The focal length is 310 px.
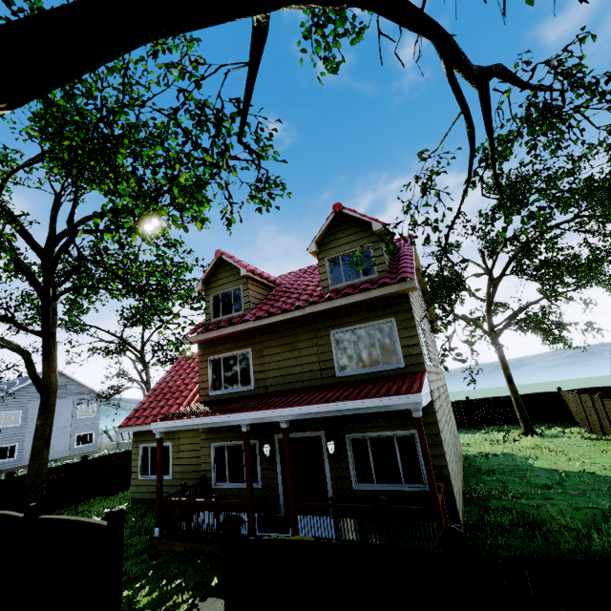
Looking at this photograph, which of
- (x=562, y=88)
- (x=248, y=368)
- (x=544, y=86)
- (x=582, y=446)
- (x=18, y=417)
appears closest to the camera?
(x=544, y=86)

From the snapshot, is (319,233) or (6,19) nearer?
(6,19)

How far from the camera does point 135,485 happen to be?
13.2 metres

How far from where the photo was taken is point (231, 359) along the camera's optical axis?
436 inches

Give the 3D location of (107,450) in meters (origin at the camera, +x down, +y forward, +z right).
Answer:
(17.46, 36.88, -23.91)

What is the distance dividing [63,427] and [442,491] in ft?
131

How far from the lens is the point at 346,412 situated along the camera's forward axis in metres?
6.82

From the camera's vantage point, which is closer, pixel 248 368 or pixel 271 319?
pixel 271 319

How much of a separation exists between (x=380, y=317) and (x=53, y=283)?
14.4 m

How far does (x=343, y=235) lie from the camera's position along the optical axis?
9930mm

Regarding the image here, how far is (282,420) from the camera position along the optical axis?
7590mm

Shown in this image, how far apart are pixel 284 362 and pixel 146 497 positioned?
29.4ft

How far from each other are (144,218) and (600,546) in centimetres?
1066

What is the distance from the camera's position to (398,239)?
13086 millimetres

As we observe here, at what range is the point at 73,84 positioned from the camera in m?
7.63

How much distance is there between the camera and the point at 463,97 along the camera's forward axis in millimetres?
4594

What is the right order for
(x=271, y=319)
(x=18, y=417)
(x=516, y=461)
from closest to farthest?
(x=271, y=319) < (x=516, y=461) < (x=18, y=417)

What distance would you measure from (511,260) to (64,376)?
1704 inches

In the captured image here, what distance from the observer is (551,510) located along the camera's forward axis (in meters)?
7.54

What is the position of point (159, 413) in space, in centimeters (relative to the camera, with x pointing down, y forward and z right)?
(459, 1295, -617)

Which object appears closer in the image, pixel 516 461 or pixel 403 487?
pixel 403 487

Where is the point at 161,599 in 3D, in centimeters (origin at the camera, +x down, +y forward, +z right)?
(615, 640, -301)

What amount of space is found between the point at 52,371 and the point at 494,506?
1685 centimetres
